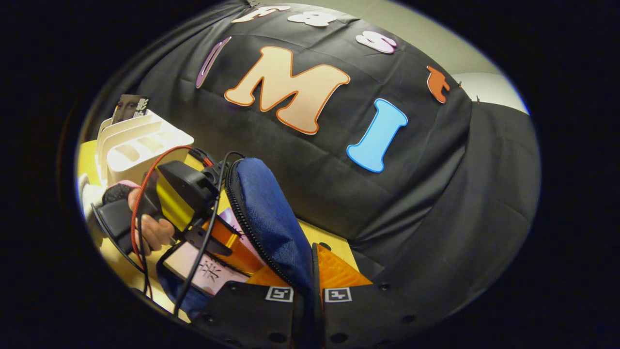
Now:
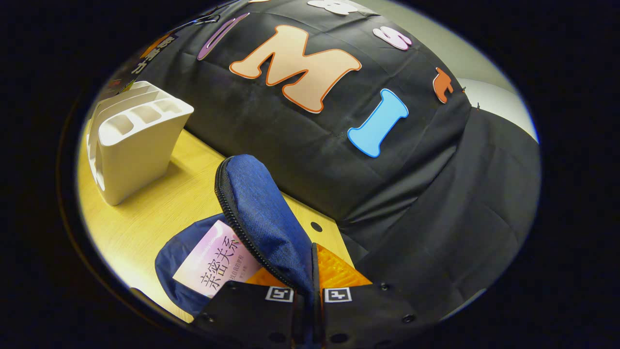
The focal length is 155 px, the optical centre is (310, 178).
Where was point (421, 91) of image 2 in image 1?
[416, 95]
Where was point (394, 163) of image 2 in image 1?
[401, 175]
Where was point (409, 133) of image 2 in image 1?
[412, 141]
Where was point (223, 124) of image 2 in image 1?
[226, 152]
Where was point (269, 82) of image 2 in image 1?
[263, 108]
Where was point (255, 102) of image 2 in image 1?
[253, 129]
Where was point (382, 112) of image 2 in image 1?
[380, 124]
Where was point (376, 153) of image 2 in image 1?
[379, 167]
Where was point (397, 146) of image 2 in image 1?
[402, 157]
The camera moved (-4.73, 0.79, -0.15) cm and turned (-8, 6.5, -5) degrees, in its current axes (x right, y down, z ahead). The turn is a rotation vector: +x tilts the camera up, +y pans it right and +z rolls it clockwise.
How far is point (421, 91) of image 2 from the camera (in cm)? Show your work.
Match in image 1: (416, 95)
Lens distortion: too large to triangulate
Estimated depth ≈ 43.1 cm
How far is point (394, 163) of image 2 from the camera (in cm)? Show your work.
Match in image 1: (401, 175)
Lens distortion: too large to triangulate
Estimated depth ≈ 55.5 cm
